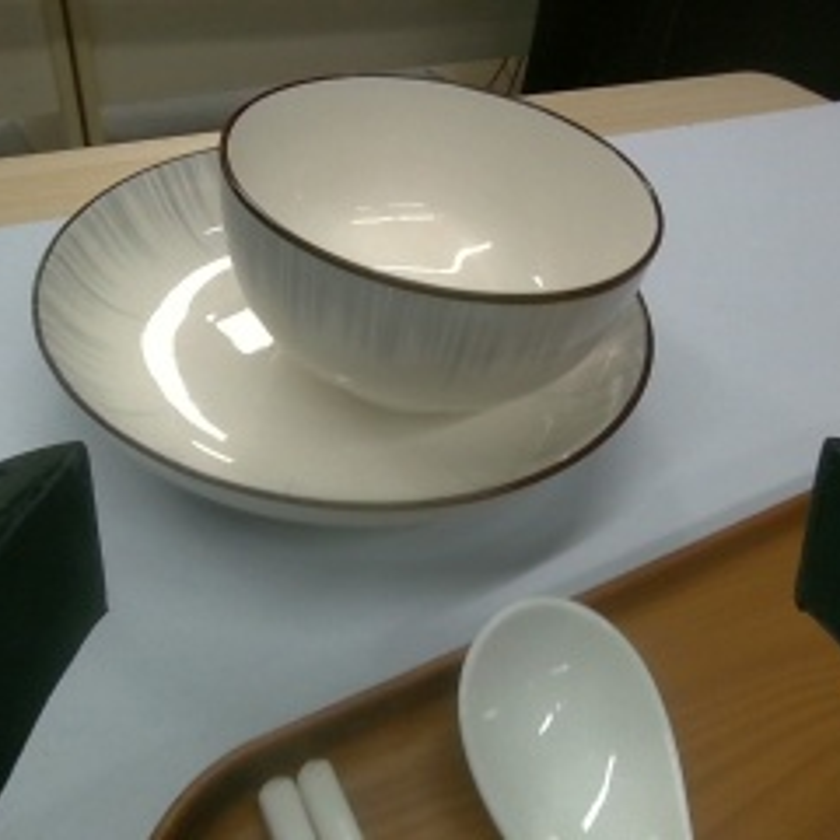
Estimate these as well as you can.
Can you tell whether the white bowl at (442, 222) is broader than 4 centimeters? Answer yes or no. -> Yes.
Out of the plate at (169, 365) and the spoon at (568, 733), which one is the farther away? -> The plate.
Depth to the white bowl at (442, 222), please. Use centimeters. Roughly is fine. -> Approx. 24 centimeters.
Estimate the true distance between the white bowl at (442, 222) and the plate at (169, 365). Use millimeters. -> Approx. 97 millimeters.
